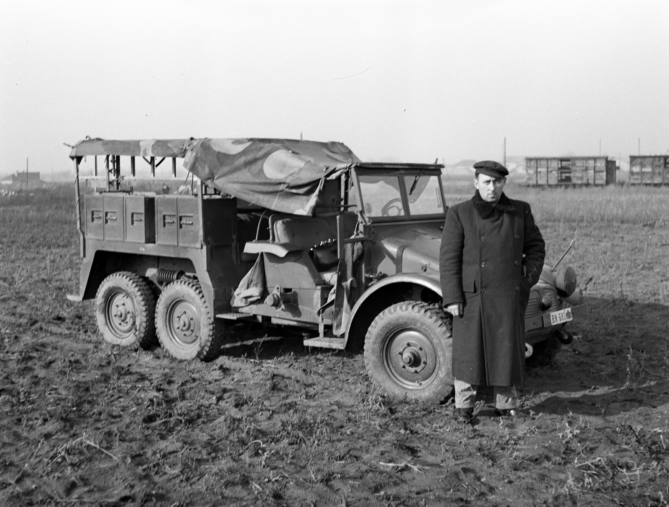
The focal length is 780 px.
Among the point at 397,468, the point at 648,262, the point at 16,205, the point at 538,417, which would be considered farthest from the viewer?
the point at 16,205

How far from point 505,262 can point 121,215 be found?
4.27 meters

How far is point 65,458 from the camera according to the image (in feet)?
15.3

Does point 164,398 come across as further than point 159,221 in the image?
No

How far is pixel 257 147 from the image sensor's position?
7195 mm

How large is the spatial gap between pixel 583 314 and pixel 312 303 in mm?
3710

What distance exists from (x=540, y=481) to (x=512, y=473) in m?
0.17

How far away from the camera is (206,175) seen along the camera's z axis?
23.4 ft

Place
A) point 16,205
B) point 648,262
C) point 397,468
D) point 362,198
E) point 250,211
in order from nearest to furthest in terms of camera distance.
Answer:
1. point 397,468
2. point 362,198
3. point 250,211
4. point 648,262
5. point 16,205

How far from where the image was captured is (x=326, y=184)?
24.0 feet

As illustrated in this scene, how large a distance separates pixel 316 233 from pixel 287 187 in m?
0.79

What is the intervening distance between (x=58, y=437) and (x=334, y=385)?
226 centimetres

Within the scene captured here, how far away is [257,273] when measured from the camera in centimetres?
706

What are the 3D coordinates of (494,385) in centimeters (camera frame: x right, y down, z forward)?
(107, 88, 526)

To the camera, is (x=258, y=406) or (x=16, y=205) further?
(x=16, y=205)

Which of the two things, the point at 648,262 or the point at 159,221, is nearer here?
the point at 159,221

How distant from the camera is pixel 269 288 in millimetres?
7059

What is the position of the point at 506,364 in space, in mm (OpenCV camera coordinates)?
(1139, 739, 5203)

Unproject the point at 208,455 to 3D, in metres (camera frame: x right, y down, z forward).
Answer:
(-0.76, 1.23, 4.75)

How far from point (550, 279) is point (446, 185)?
4066cm

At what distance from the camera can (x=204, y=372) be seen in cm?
704

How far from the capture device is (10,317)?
29.3 ft

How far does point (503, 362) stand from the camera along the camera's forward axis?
5207mm
